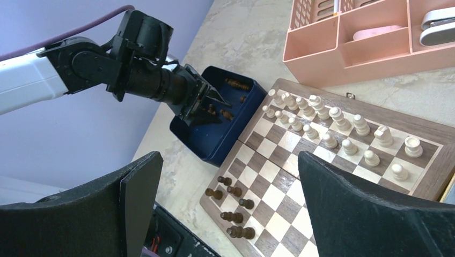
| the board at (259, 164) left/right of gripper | right |
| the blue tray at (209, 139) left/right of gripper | left |
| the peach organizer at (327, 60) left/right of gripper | right |
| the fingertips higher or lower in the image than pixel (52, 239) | higher |
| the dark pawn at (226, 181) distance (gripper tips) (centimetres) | 27.2 |
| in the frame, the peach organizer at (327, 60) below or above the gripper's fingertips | above |
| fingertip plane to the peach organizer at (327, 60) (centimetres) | 21.5 |
